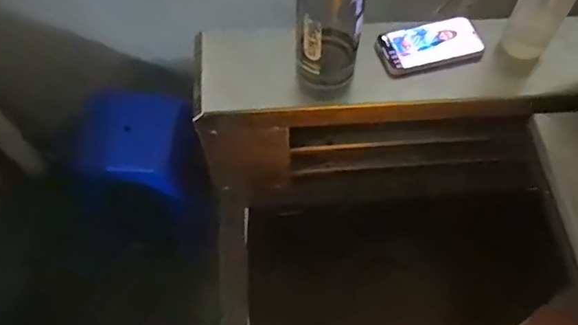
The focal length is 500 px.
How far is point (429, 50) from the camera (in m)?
0.786
